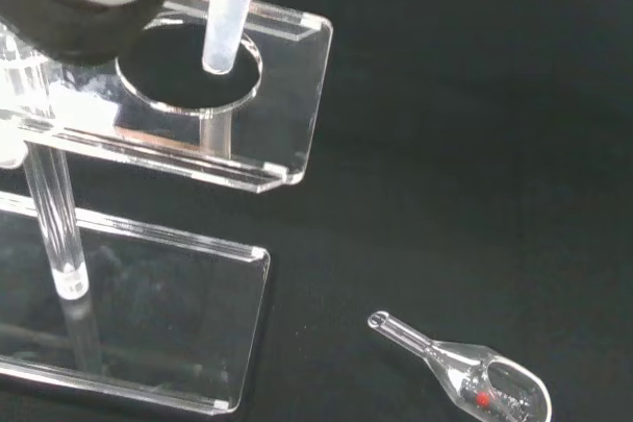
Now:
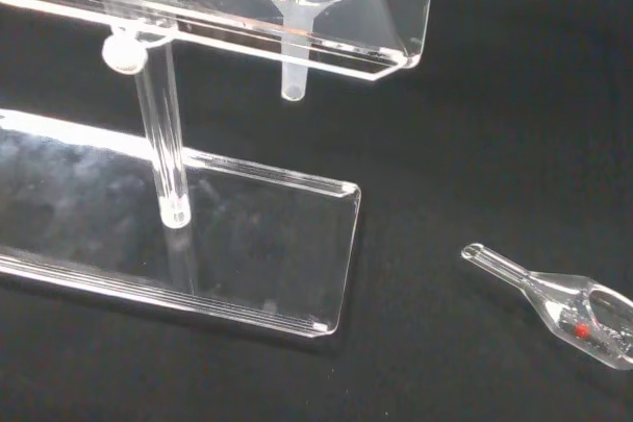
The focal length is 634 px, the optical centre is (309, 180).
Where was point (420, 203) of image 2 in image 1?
[329, 267]
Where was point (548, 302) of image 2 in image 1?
[450, 372]
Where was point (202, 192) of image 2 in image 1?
[102, 258]
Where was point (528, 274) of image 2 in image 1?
[431, 343]
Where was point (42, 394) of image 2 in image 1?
out of view
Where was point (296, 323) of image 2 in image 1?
[196, 401]
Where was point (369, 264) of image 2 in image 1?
[275, 333]
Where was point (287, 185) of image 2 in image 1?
[195, 250]
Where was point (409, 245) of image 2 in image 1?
[317, 312]
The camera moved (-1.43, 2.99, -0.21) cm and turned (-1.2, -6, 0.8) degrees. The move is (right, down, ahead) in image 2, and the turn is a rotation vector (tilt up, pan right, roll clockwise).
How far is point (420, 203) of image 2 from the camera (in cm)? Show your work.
Match in image 1: (329, 267)
Lens distortion: small
Without the rotation = (329, 267) rotated by (1.2, 6, -0.8) degrees = (397, 253)
Shift in y = 253 - 203 = 50 px
Pixels from centre = 253 - 180 = 73 px
Depth = (focal length * move down - pixels from centre * move ahead) / shift = (634 * 2.99 - 73 * (-0.21)) / 50 = (1895.66 - (-15.33)) / 50 = 1910.99 / 50 = 38.2 cm
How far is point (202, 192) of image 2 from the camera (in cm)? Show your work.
Match in image 1: (102, 258)
Lens distortion: small
Without the rotation = (102, 258) rotated by (1.2, 6, -0.8) degrees = (175, 245)
Shift in y = 245 - 192 = 53 px
Pixels from centre = 245 - 180 = 65 px
Depth = (focal length * move down - pixels from centre * move ahead) / shift = (634 * 2.99 - 65 * (-0.21)) / 53 = (1895.66 - (-13.65)) / 53 = 1909.31 / 53 = 36.0 cm
